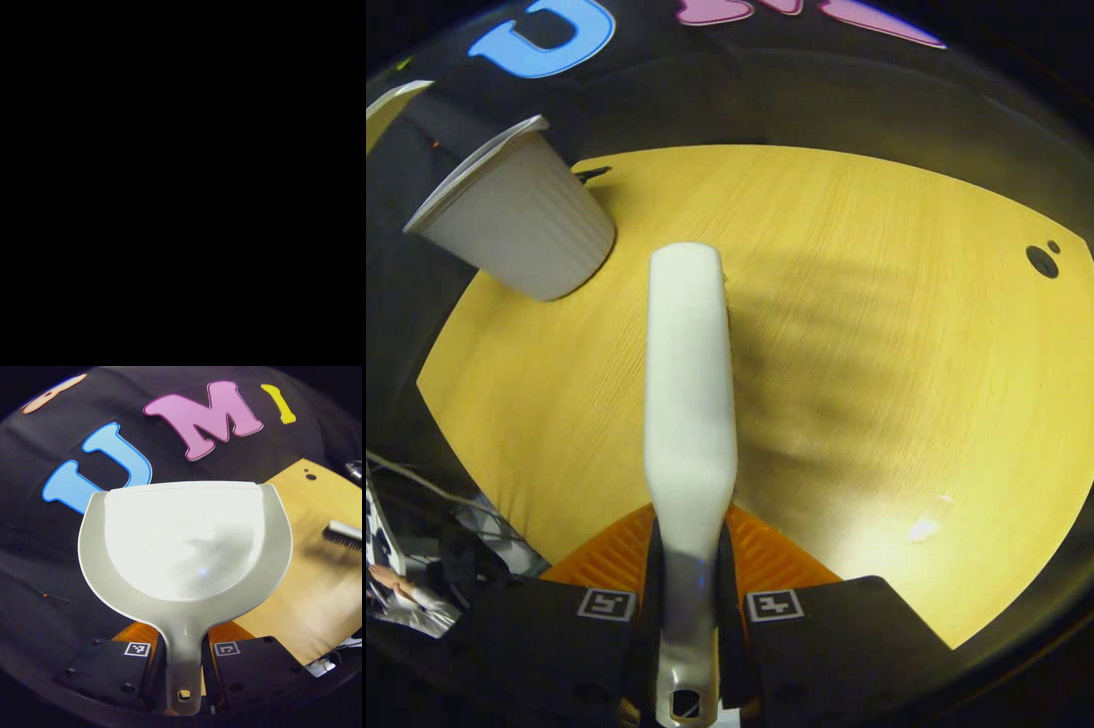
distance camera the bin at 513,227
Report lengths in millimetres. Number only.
203

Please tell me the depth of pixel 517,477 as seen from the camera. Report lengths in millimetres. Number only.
251

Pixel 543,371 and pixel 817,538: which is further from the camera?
pixel 543,371

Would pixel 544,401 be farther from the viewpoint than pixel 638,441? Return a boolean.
true

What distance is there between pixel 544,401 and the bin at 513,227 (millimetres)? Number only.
186

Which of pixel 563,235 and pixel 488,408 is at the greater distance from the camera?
pixel 488,408

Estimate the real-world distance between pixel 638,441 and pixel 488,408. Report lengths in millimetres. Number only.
209

